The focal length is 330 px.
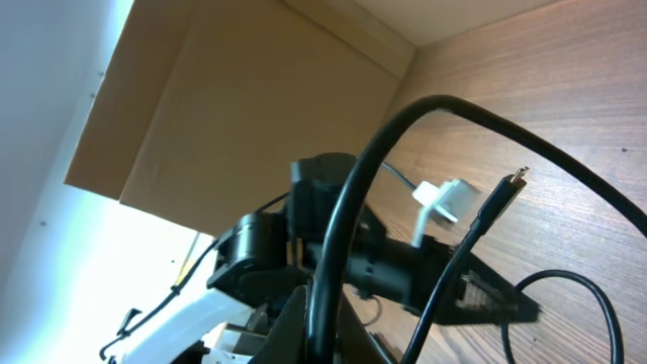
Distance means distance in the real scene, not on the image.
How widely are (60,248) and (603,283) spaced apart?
105.07 inches

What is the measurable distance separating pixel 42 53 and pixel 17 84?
22.6 cm

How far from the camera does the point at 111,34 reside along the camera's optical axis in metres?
1.894

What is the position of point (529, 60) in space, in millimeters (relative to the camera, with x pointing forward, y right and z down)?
(612, 393, -227)

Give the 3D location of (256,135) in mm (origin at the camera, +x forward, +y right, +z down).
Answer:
(941, -184, -129)

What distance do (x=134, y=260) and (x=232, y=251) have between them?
7.686 feet

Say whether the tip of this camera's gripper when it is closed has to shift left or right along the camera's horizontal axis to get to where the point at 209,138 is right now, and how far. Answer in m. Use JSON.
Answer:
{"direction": "left", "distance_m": 0.308}

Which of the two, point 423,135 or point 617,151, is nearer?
point 617,151

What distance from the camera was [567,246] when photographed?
43.3 cm

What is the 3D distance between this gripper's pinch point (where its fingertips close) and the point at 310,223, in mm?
187

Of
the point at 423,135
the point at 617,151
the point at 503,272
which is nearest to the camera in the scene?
the point at 617,151

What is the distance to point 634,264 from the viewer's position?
367 millimetres

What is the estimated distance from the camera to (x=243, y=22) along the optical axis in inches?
34.05

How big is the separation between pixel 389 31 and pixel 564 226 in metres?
0.742

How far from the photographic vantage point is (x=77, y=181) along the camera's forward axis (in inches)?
33.93

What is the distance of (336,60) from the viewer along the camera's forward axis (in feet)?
3.113

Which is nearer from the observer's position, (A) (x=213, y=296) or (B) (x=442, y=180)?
(A) (x=213, y=296)

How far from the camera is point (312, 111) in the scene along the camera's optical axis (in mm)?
966

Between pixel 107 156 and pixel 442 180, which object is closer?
pixel 442 180

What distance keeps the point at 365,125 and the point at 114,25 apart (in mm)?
1750

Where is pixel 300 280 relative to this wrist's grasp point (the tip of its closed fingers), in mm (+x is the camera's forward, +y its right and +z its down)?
(199, -17, 55)

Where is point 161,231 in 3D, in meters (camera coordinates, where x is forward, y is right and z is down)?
(2.249, -1.096, 0.346)

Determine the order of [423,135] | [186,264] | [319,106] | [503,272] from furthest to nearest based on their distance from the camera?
[186,264], [319,106], [423,135], [503,272]

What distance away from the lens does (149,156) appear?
34.95 inches

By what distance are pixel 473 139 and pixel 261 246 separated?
535mm

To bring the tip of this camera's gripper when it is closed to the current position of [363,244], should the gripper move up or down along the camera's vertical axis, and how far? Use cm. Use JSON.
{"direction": "down", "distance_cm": 2.2}

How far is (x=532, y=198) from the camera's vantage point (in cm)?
50.0
